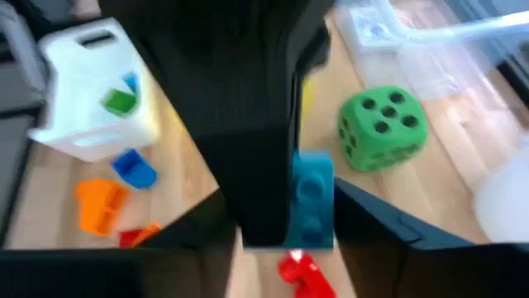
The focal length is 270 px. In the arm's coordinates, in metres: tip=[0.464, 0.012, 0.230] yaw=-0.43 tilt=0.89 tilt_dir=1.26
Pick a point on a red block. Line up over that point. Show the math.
Red block: pixel (300, 271)
Where the gripper would land: (289, 193)
Gap right in the picture ≈ -0.001 m
Gap up in the picture ≈ -0.009 m
Picture right, in the arm's axes = (cos(yaw), sin(yaw)) = (cos(-0.43), sin(-0.43)) = (0.909, -0.417)
Picture up, in the arm's axes = (-sin(yaw), cos(yaw)) = (0.417, 0.909)
Move = gap right * picture right + gap up * picture up = -0.001 * (0.909, -0.417) + (-0.009) * (0.417, 0.909) = (-0.005, -0.008) m
New position = tip + move = (0.464, 0.012) + (-0.005, -0.008) = (0.459, 0.004) m
Distance to move = sqrt((-0.005)^2 + (-0.008)^2) = 0.009 m
Lined up already (within 0.02 m)? 0.009 < 0.02, so yes
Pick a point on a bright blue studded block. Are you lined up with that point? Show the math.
Bright blue studded block: pixel (136, 172)
Where the gripper would land: (289, 193)
Gap right in the picture ≈ -0.188 m
Gap up in the picture ≈ 0.095 m
Picture right, in the arm's axes = (cos(yaw), sin(yaw)) = (cos(-0.43), sin(-0.43)) = (0.909, -0.417)
Picture up, in the arm's axes = (-sin(yaw), cos(yaw)) = (0.417, 0.909)
Move = gap right * picture right + gap up * picture up = -0.188 * (0.909, -0.417) + 0.095 * (0.417, 0.909) = (-0.131, 0.165) m
New position = tip + move = (0.464, 0.012) + (-0.131, 0.165) = (0.333, 0.177) m
Distance to move = sqrt((-0.131)^2 + 0.165^2) = 0.211 m
Lined up (within 0.02 m)? 0.211 >= 0.02, so no
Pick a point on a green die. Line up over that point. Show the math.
Green die: pixel (383, 124)
Where the gripper would land: (289, 193)
Gap right in the picture ≈ 0.098 m
Gap up in the picture ≈ 0.132 m
Picture right, in the arm's axes = (cos(yaw), sin(yaw)) = (cos(-0.43), sin(-0.43)) = (0.909, -0.417)
Picture up, in the arm's axes = (-sin(yaw), cos(yaw)) = (0.417, 0.909)
Move = gap right * picture right + gap up * picture up = 0.098 * (0.909, -0.417) + 0.132 * (0.417, 0.909) = (0.144, 0.079) m
New position = tip + move = (0.464, 0.012) + (0.144, 0.079) = (0.608, 0.091) m
Distance to move = sqrt(0.144^2 + 0.079^2) = 0.164 m
Lined up already (within 0.02 m)? 0.164 >= 0.02, so no
